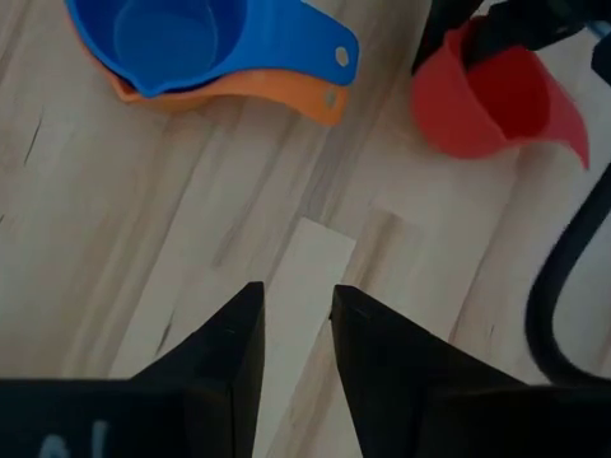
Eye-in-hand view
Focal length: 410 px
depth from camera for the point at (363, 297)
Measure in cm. It's roughly 10 centimetres from the lens.
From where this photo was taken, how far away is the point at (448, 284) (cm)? It's 30 centimetres away.
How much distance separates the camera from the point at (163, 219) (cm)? I'd say 24 centimetres.
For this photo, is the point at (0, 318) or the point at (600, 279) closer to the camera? Going with the point at (0, 318).
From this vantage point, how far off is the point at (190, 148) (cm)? Around 24 centimetres.
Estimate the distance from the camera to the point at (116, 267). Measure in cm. The depth is 23 centimetres.
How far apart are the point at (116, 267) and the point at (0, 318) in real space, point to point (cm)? Best guess: 7 centimetres.
